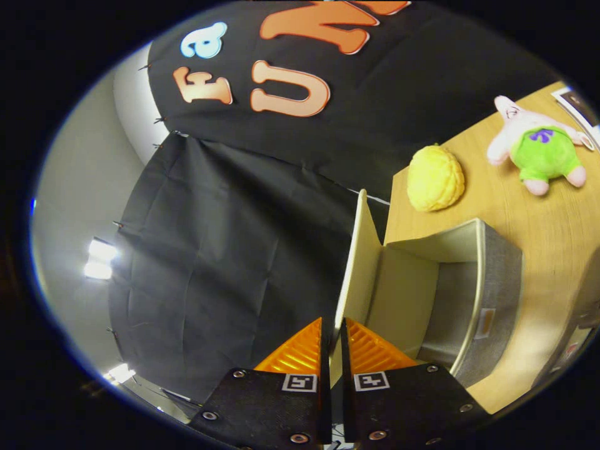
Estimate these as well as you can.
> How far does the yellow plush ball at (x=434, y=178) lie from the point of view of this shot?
34.5cm.
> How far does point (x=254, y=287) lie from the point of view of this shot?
84.9cm.
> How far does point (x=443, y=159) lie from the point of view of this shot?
33.4cm.
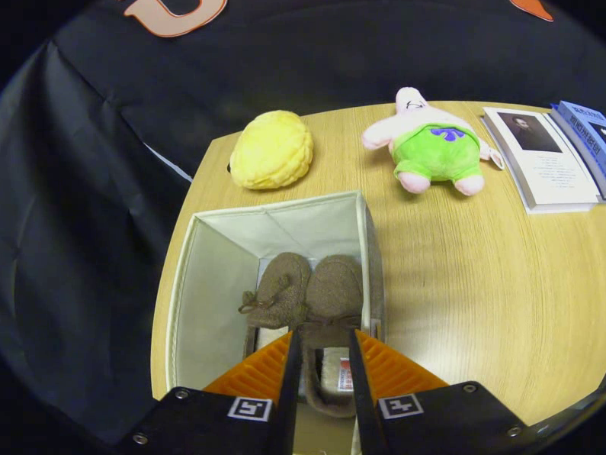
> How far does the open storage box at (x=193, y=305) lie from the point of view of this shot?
23.2cm.
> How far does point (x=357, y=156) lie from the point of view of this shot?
43.7cm.
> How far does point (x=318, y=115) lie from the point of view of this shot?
54.2cm.
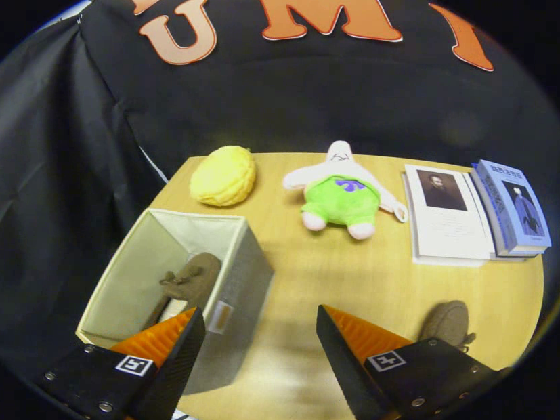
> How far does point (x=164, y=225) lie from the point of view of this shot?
33.3cm.
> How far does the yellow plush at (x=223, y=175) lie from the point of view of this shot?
45.2cm.
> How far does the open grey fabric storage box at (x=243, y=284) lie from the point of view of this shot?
25.5cm.
